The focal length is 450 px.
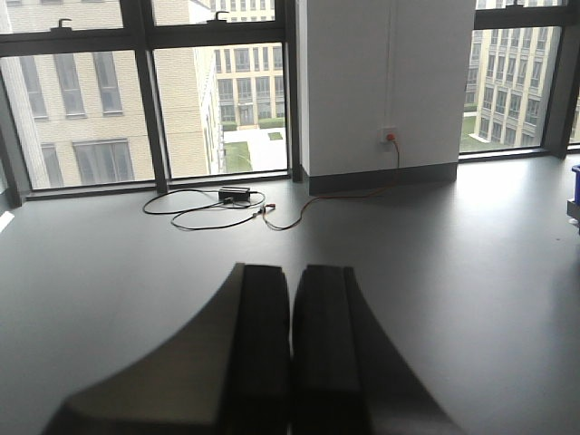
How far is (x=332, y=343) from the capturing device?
0.09 metres

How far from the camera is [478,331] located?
1.44m

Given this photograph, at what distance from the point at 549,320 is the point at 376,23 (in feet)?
5.05

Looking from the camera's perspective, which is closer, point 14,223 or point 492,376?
point 492,376

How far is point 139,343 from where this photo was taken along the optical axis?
1.47 m

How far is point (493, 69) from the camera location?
2.84 m

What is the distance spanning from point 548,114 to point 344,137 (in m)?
1.50

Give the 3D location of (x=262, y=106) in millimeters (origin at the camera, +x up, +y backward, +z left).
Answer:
(546, -2696, 108)

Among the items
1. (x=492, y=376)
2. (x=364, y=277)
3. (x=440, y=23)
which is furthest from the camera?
(x=440, y=23)

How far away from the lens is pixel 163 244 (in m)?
2.10

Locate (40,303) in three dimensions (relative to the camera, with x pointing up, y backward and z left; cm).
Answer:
(-39.9, -171.3, 90.5)

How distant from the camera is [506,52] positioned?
9.214ft

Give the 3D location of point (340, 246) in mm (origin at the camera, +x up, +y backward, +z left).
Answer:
(-219, -1987, -265)

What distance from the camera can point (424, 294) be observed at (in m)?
1.63

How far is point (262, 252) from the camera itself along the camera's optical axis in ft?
6.49

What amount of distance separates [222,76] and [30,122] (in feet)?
3.67

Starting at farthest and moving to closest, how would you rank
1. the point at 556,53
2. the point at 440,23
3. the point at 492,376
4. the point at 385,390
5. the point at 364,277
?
the point at 556,53 > the point at 440,23 > the point at 364,277 > the point at 492,376 > the point at 385,390

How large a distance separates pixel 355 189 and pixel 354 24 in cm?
88.6

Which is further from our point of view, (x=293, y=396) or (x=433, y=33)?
(x=433, y=33)

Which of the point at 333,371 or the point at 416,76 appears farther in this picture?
the point at 416,76

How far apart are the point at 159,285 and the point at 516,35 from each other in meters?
2.53

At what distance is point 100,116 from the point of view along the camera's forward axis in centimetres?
260.9

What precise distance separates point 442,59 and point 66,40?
1.99 meters
